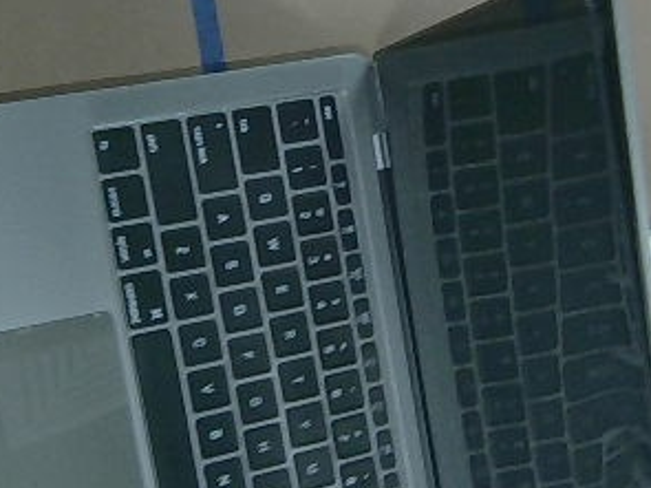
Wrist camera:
Based on this photo, what's the distance between the spot at (424, 319) and the spot at (541, 398) (cm)? Number only.
10.7
Can you see the laptop? Reply YES or NO.
YES
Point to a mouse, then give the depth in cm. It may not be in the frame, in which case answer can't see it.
can't see it
